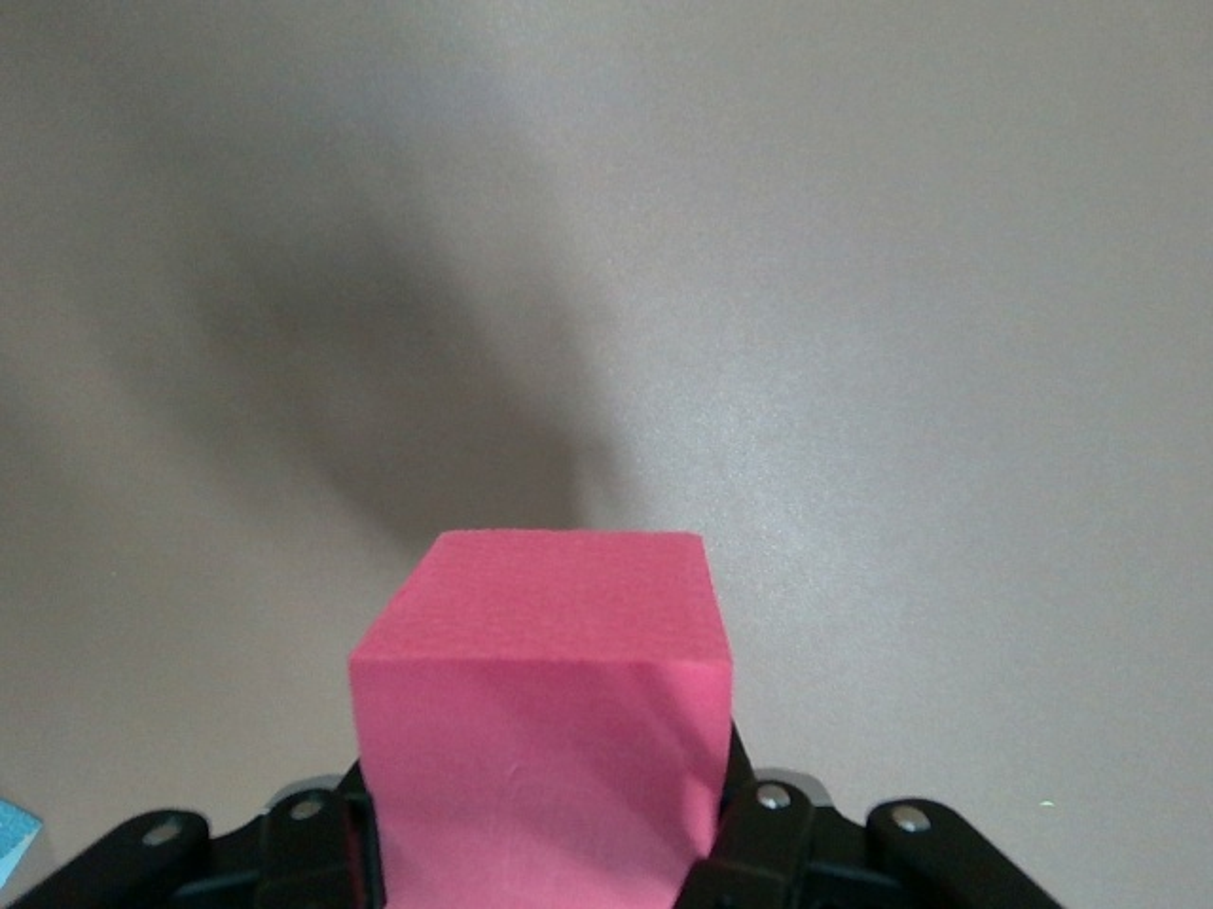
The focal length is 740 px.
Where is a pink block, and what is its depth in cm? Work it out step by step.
Pixel: (541, 682)
Opposite edges: (355, 719), (728, 719)
Apparent span = 728 − 355 = 373 px
True span ≈ 5.7 cm
Distance = focal length × true span ÷ apparent span = 740 × 5.7 ÷ 373 = 11.3 cm
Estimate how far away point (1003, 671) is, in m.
0.266
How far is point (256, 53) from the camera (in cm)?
22.6
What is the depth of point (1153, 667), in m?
0.268
